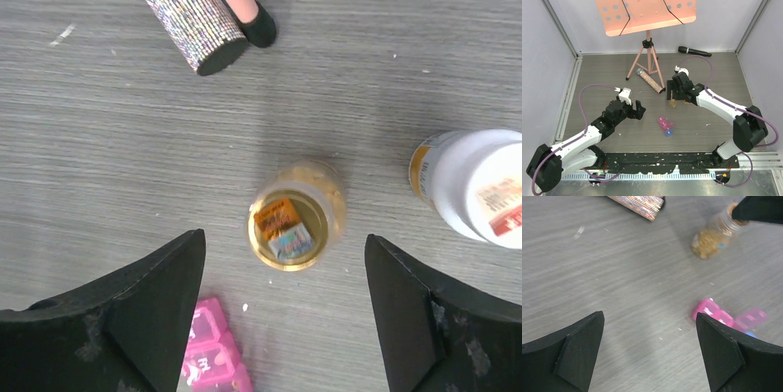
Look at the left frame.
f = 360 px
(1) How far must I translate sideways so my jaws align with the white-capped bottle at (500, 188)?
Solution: right 8.0cm
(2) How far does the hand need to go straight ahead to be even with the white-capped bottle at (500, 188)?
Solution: 0.5cm
